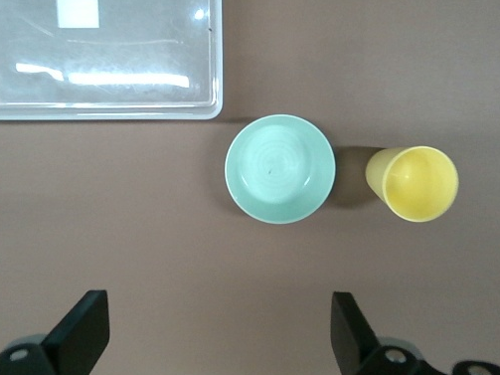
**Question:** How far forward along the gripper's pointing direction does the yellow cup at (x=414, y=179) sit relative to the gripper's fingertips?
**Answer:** Around 0.286 metres forward.

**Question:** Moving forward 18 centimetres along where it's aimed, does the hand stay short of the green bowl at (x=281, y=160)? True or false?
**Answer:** True

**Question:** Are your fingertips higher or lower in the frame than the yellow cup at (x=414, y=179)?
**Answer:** The fingertips are lower in the frame.

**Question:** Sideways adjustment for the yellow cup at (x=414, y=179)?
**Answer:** 0.208 metres to the right, roughly.

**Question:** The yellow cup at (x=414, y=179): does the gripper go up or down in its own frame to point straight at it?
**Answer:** It's up.

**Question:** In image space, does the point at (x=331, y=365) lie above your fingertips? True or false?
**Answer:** False.

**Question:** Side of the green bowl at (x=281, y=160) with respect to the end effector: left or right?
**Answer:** Should be right.

